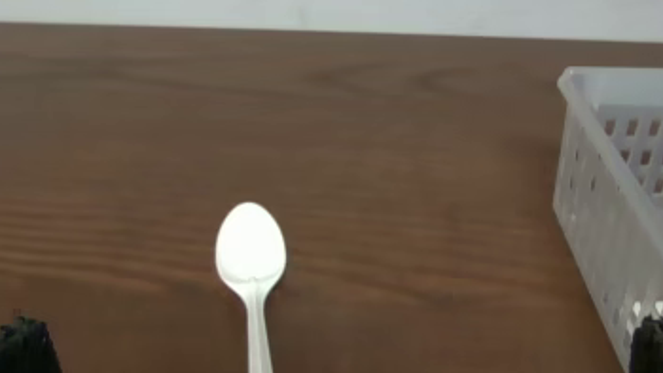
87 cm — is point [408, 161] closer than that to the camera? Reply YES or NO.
YES

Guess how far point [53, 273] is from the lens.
It's 33.7 cm away.

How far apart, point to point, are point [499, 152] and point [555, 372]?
18.4 cm or so.

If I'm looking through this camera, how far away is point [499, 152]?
That's 43.8 cm.

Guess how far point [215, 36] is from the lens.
58.8 cm, roughly.

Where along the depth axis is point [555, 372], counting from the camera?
It's about 29.1 cm away.

